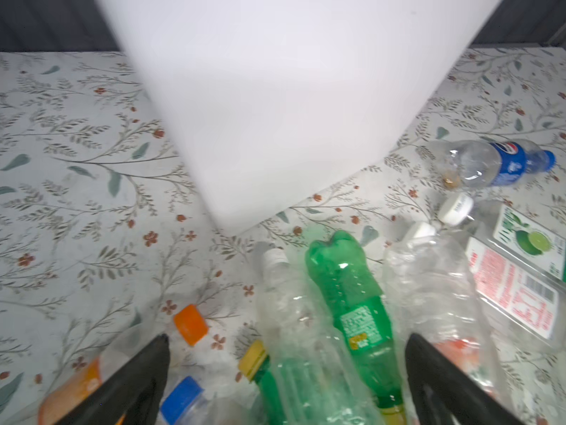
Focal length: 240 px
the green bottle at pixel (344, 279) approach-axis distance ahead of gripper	0.11 m
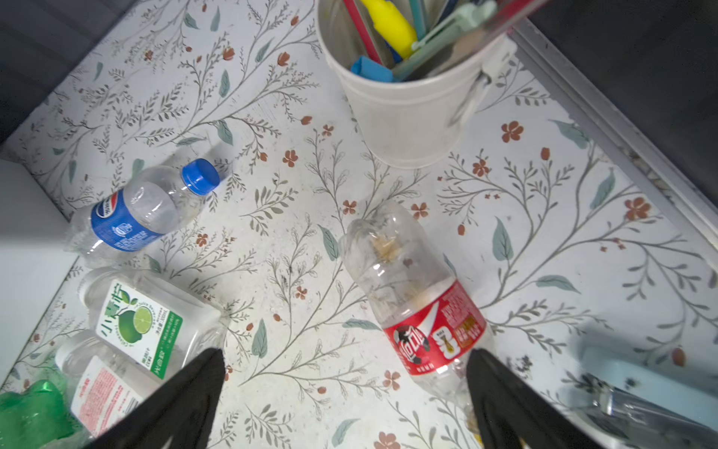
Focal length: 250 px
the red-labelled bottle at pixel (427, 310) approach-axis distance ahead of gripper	0.05 m
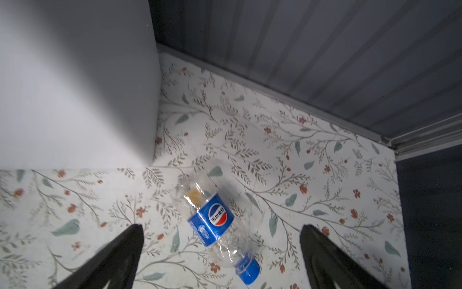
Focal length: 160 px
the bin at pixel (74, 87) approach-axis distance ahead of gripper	0.04 m
